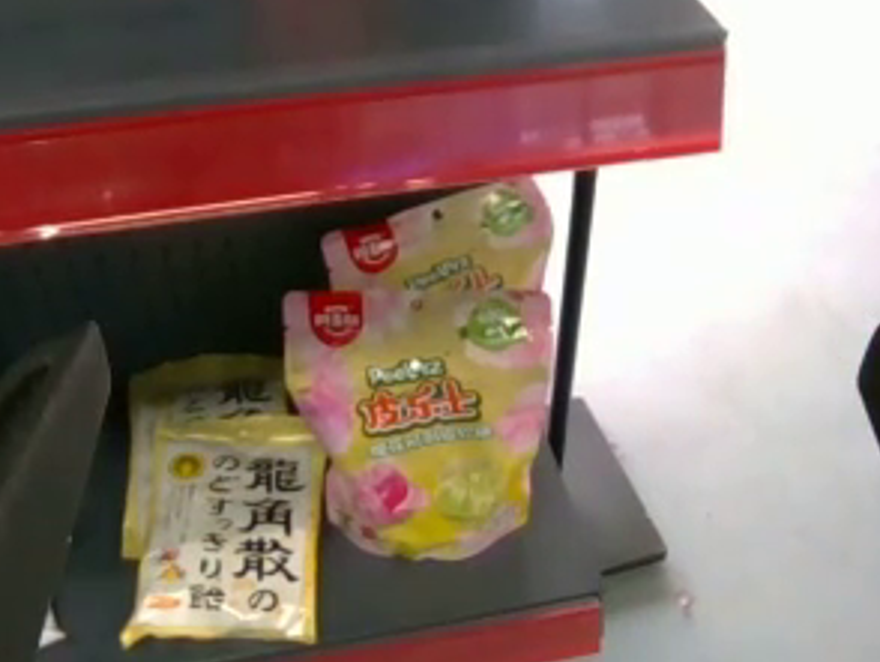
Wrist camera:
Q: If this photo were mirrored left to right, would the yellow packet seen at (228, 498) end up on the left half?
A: No
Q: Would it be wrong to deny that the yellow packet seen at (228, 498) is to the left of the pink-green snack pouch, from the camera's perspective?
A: Yes
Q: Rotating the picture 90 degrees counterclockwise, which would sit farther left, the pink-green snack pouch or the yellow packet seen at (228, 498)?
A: The pink-green snack pouch
